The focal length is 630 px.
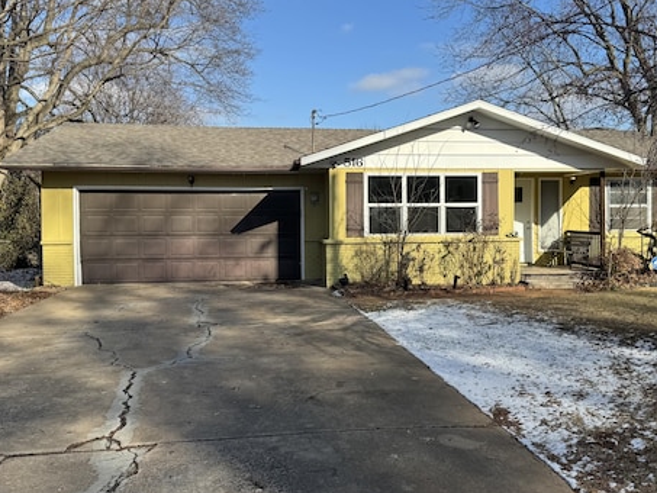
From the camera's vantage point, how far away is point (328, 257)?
13.5 m

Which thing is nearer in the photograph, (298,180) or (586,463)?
(586,463)

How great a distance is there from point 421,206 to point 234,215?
4.68m

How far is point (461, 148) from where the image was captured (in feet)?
43.9

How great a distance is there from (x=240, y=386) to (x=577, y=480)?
10.8 ft

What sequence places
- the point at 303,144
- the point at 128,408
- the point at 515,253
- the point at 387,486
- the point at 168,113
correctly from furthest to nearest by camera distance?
1. the point at 168,113
2. the point at 303,144
3. the point at 515,253
4. the point at 128,408
5. the point at 387,486

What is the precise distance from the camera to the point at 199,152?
15538 millimetres

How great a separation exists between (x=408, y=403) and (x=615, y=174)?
11118mm

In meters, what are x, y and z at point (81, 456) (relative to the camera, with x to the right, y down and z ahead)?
(-1.64, 1.40, 4.41)

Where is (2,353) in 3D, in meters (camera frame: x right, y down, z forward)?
(-3.82, 1.25, 7.79)

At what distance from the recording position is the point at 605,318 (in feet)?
30.0

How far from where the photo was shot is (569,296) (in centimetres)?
1174

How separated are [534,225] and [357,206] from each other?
499 centimetres

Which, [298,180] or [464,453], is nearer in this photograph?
[464,453]

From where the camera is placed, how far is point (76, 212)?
48.7 ft

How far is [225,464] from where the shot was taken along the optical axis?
4.18 meters

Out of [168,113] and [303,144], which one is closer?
[303,144]

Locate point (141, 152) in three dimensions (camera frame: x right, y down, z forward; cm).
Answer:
(-442, -223, 1532)

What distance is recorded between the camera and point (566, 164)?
13575mm

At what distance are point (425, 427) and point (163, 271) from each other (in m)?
11.4

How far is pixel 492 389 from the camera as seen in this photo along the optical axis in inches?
229

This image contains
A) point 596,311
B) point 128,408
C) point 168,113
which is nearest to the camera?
point 128,408

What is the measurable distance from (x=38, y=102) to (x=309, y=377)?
61.5 ft
